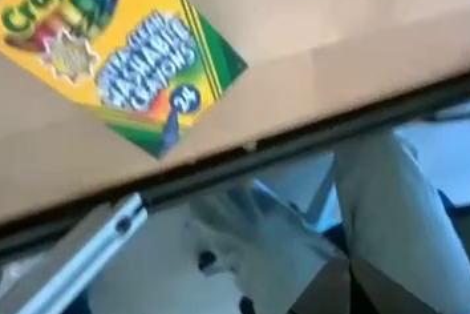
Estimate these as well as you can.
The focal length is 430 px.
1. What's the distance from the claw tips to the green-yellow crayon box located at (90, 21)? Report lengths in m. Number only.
0.163
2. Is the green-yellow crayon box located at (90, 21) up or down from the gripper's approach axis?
up
